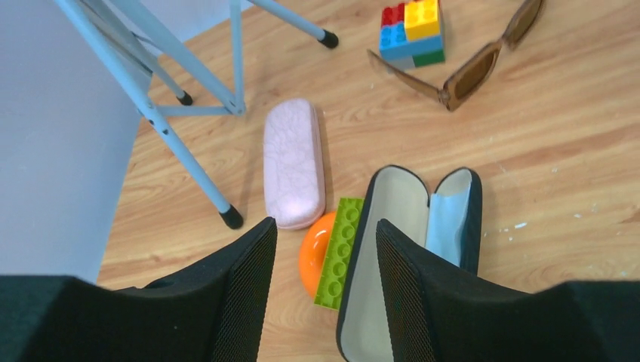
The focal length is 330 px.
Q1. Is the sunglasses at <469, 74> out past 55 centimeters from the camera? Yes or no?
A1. no

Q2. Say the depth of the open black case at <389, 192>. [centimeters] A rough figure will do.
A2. about 27 centimeters

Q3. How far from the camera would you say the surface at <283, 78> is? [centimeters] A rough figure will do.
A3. about 46 centimeters

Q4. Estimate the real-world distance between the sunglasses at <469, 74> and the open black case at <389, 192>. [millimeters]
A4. about 136 millimeters

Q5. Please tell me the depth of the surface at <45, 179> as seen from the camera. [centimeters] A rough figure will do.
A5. about 47 centimeters

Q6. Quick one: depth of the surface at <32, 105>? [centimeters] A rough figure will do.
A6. about 48 centimeters

